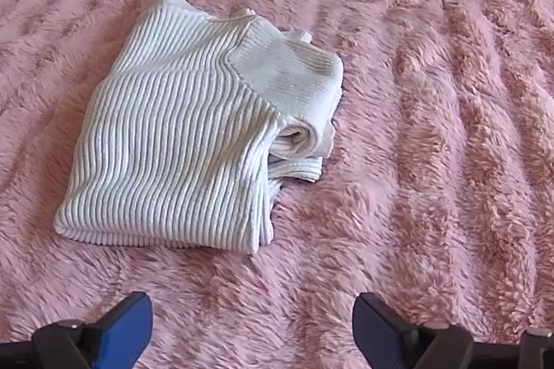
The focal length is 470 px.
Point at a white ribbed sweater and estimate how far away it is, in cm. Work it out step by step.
Pixel: (205, 111)
Edges: (90, 102), (319, 173)
Apparent size = √((319 - 90)² + (173 - 102)²) = 240 px
True size ≈ 19.5 cm
Depth = focal length · true size / apparent size = 470 · 19.5 / 240 = 38.2 cm
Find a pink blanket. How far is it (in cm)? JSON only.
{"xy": [547, 122], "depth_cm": 39.1}
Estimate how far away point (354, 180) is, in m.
0.360
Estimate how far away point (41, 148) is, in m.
0.390
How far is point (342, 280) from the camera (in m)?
0.302
